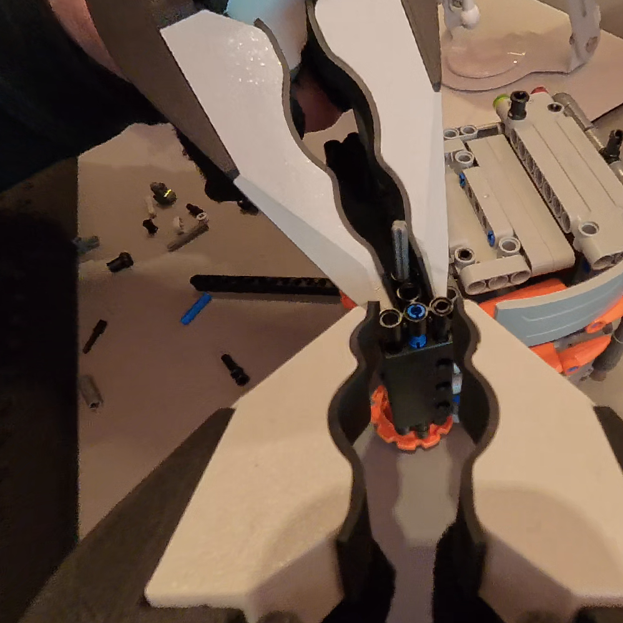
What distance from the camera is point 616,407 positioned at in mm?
205

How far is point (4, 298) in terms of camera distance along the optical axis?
381 millimetres

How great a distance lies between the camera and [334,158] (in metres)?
0.21

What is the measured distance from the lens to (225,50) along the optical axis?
150 millimetres

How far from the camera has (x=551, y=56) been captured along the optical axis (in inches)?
14.41

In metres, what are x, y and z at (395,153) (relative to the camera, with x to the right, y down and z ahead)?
(0.026, -0.045, 0.148)

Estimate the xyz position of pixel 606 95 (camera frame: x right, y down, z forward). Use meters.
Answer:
(0.207, -0.149, 0.328)

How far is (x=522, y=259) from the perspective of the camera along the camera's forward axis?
160mm

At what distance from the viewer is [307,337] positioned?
29.7cm

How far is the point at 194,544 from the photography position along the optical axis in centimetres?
7.1

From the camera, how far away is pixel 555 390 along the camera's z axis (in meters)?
0.09

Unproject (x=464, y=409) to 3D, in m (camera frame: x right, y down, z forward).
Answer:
(0.034, 0.022, 0.104)
